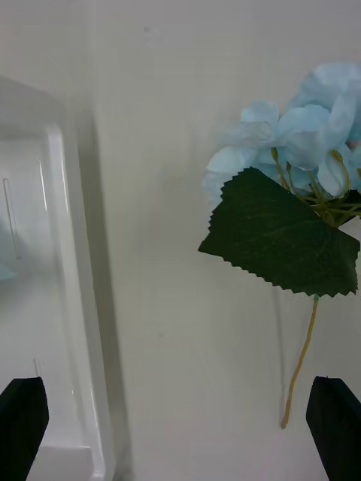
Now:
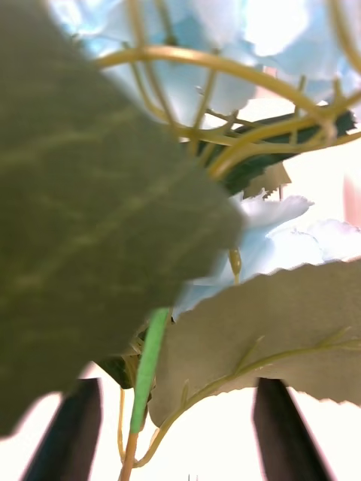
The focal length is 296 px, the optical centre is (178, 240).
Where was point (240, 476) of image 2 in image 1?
[15, 357]
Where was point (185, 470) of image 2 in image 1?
out of view
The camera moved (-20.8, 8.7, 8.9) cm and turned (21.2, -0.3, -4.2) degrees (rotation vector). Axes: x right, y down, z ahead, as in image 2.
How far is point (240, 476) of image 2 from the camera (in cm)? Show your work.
Match in image 1: (15, 357)
Lens distortion: too large to triangulate
Estimated depth ≈ 14.8 cm
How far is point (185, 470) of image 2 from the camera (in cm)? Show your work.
Match in image 1: out of view, so can't triangulate
Estimated depth ≈ 15.1 cm
